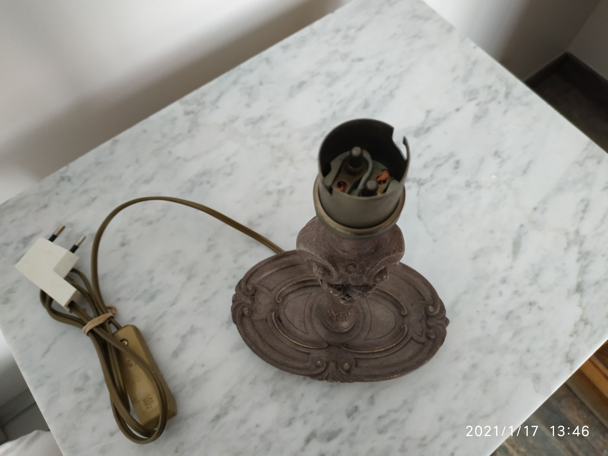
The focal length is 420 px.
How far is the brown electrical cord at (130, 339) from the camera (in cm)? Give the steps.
Edges: (256, 232), (123, 433)
Actual size ≈ 17.2 cm
Apparent size = √((256 - 123)² + (433 - 232)²) = 241 px
Depth = focal length · actual size / apparent size = 420 · 17.2 / 241 = 30.0 cm
